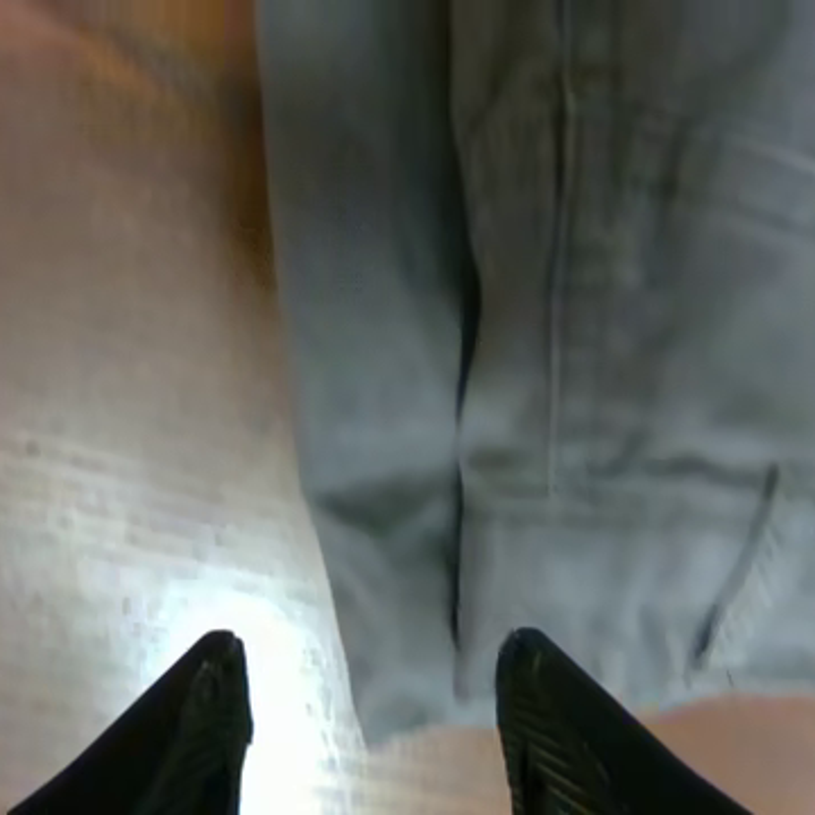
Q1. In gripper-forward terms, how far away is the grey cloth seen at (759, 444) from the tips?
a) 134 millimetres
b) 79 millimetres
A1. b

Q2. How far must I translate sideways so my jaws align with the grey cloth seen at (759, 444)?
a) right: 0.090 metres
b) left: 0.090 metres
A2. a

